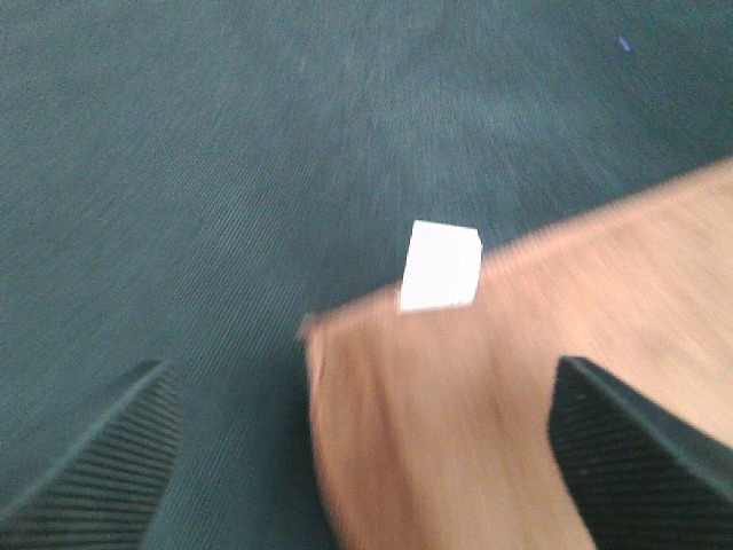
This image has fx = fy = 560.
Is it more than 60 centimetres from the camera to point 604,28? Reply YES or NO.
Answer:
NO.
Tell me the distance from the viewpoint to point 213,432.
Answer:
23.2 centimetres.
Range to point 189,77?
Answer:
32.3 centimetres.
